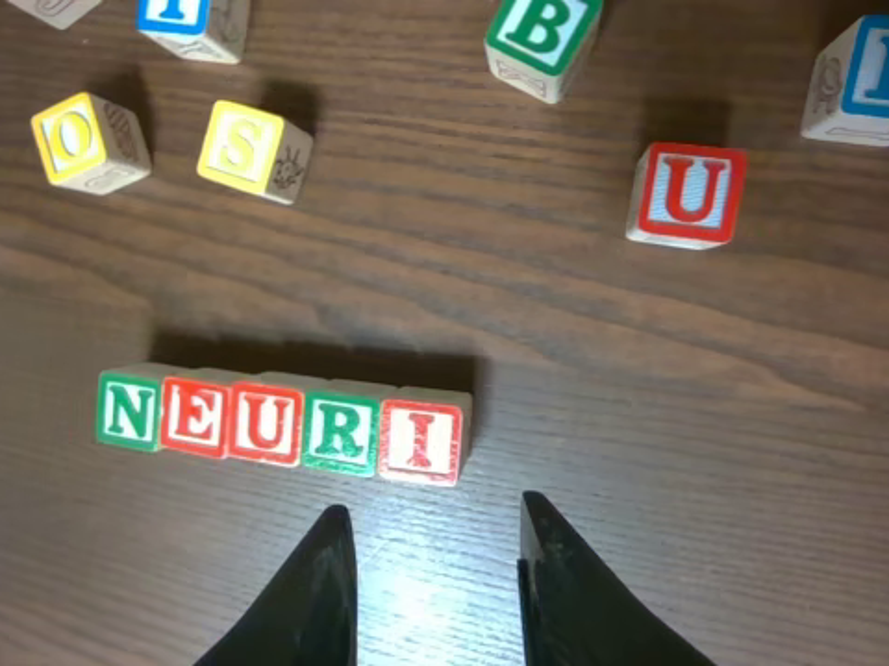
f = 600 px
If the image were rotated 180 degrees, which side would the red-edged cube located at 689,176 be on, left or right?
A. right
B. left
B.

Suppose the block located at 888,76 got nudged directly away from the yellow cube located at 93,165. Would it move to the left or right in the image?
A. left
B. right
B.

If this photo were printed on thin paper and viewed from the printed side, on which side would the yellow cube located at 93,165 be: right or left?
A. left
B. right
A.

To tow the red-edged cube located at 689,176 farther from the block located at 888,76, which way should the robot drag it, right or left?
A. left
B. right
A.

